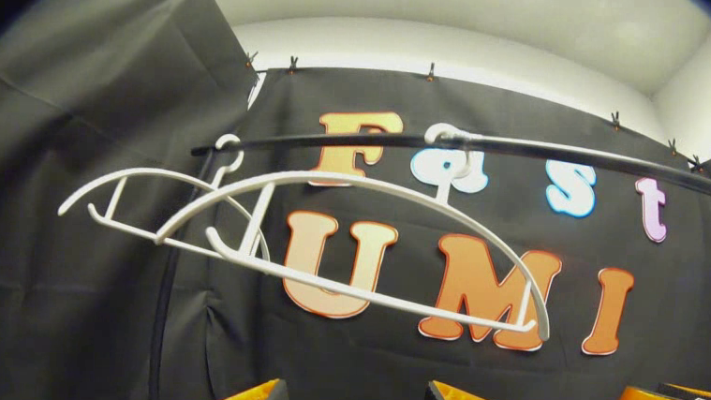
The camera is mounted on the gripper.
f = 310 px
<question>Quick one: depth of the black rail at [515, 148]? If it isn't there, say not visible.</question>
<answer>25.5 centimeters.</answer>
